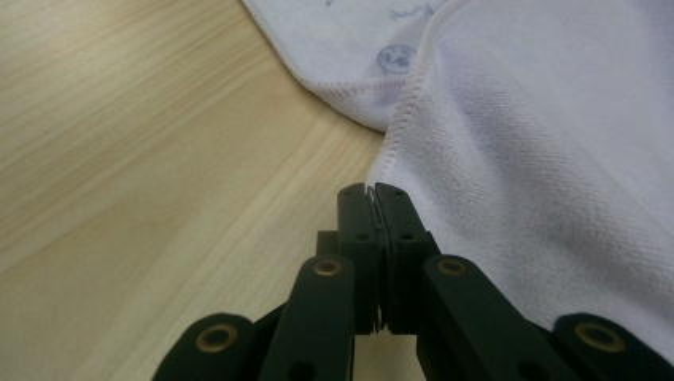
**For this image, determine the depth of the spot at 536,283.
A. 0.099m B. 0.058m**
A.

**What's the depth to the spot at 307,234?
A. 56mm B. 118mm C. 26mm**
B.

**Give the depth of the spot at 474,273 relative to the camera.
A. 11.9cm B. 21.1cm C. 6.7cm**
C.

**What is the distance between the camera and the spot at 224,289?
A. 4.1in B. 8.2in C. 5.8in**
A.

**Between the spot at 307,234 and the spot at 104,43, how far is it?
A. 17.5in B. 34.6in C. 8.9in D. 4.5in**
D.

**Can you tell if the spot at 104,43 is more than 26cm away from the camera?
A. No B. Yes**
A.

